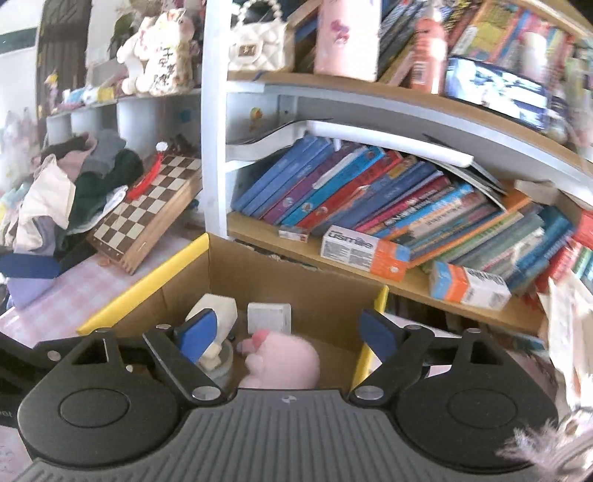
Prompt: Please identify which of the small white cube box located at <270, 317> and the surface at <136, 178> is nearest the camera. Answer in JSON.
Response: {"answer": "small white cube box located at <270, 317>"}

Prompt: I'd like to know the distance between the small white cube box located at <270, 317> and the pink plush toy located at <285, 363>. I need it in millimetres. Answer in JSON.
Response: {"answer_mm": 91}

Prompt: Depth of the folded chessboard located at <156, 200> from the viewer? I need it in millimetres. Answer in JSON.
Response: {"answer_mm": 478}

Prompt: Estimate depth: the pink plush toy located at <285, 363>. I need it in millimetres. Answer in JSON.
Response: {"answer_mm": 247}

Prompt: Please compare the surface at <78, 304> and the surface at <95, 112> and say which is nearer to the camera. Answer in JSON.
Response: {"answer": "surface at <78, 304>"}

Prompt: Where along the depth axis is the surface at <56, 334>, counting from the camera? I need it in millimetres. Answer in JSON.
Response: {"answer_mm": 295}

